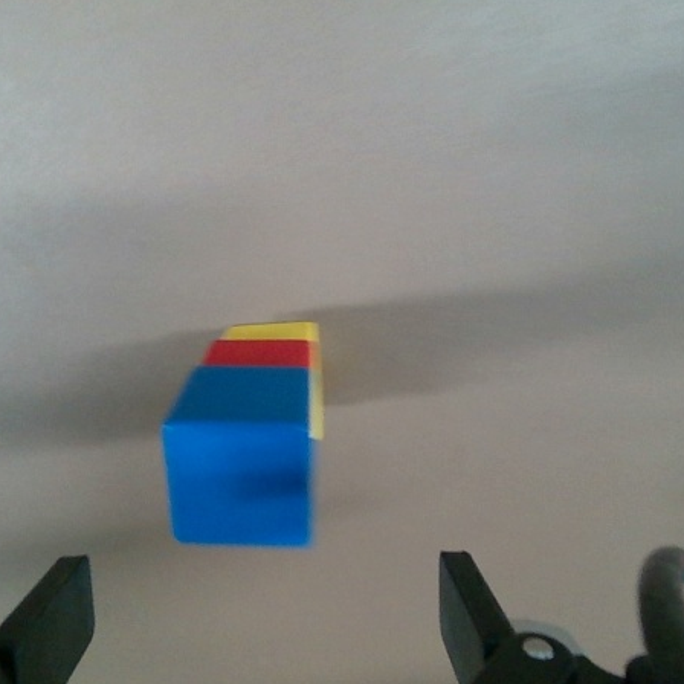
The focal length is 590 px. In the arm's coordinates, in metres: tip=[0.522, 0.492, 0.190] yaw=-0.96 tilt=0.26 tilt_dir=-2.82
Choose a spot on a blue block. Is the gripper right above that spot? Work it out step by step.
Blue block: at (237, 443)
Spot straight below the gripper: (278, 492)
Offset right in the image ≈ -0.013 m
Offset up in the image ≈ 0.018 m
Image right, in the arm's axes = (cos(yaw), sin(yaw)) = (cos(-0.96), sin(-0.96)) = (0.574, -0.819)
Image up, in the arm's axes = (-sin(yaw), cos(yaw)) = (0.819, 0.574)
Move = offset right · image right + offset up · image up = -0.013 · (0.574, -0.819) + 0.018 · (0.819, 0.574) = (0.007, 0.021) m
New position = tip + move = (0.522, 0.492) + (0.007, 0.021) = (0.529, 0.513) m
Length of the move = √(0.007² + 0.021²) = 0.022 m
Lined up (within 0.02 m)? 0.022 ≥ 0.02, so no
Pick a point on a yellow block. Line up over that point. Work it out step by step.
Yellow block: at (272, 330)
Spot straight below the gripper: (278, 492)
Offset right in the image ≈ -0.017 m
Offset up in the image ≈ 0.008 m
Image right, in the arm's axes = (cos(yaw), sin(yaw)) = (cos(-0.96), sin(-0.96)) = (0.574, -0.819)
Image up, in the arm's axes = (-sin(yaw), cos(yaw)) = (0.819, 0.574)
Move = offset right · image right + offset up · image up = -0.017 · (0.574, -0.819) + 0.008 · (0.819, 0.574) = (-0.003, 0.019) m
New position = tip + move = (0.522, 0.492) + (-0.003, 0.019) = (0.519, 0.511) m
Length of the move = √((-0.003)² + 0.019²) = 0.019 m
Lined up to begin with (within 0.02 m)? 0.019 < 0.02, so yes
